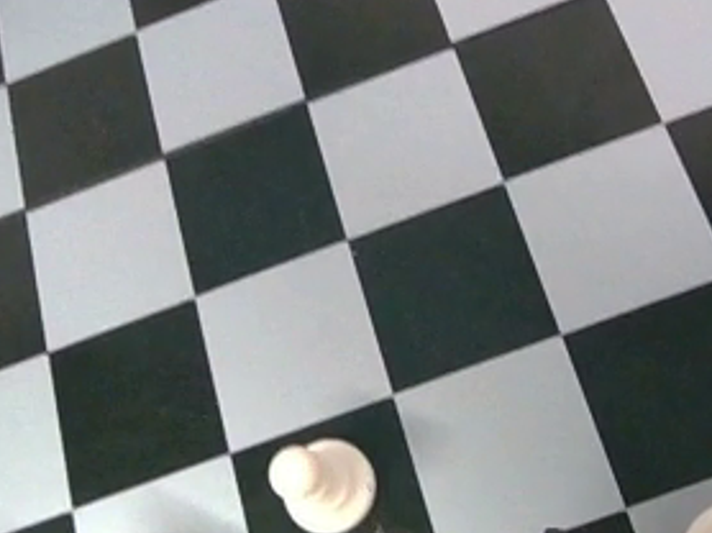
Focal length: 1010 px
The estimated width of the pawn seen at (321, 480) is 1.5 cm.
The pawn seen at (321, 480) and the board seen at (585, 126) sit about 8.1 cm from each other.
The photo places the board seen at (585, 126) at a depth of 19.0 cm.
